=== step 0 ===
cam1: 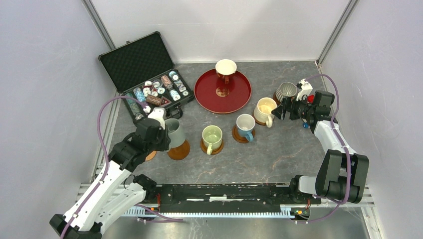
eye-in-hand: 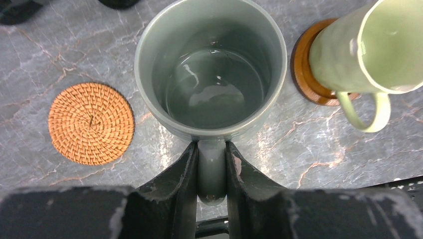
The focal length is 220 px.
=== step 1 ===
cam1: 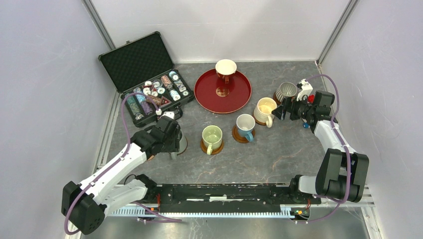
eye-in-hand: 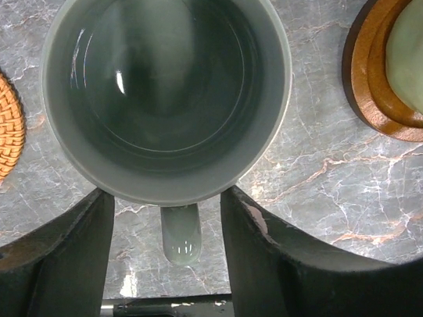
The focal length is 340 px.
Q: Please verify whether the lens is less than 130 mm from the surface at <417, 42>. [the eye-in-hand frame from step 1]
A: no
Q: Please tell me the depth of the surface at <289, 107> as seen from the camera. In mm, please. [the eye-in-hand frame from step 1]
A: 229 mm
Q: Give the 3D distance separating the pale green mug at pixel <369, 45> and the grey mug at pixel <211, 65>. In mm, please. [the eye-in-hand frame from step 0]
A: 199 mm
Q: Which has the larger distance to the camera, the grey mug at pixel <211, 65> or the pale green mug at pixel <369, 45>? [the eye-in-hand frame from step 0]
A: the pale green mug
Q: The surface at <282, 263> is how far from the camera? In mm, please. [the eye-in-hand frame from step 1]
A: 73 mm
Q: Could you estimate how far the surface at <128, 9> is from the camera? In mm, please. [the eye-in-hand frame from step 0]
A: 247 mm
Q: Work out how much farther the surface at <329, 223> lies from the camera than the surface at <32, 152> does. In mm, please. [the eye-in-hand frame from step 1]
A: 54 mm
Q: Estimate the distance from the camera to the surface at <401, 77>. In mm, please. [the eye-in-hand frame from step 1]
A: 201 mm
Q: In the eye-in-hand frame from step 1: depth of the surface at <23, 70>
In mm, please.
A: 193 mm
